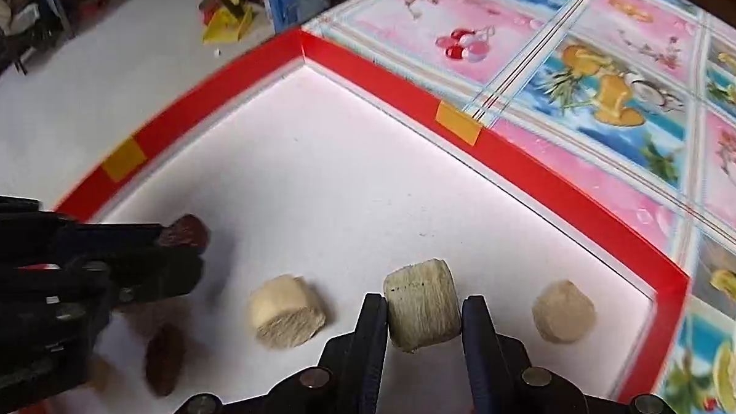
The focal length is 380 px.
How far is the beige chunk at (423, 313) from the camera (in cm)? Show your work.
Physical size ≈ 2.9 cm
Opposite edges: (410, 265), (432, 345)
Apparent size = √((432 - 410)² + (345 - 265)²) = 83 px
Depth = focal length · physical size / apparent size = 380 · 2.9 / 83 = 13.3 cm
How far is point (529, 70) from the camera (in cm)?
25.4
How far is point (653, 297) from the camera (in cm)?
15.1
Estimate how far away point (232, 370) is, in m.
0.128
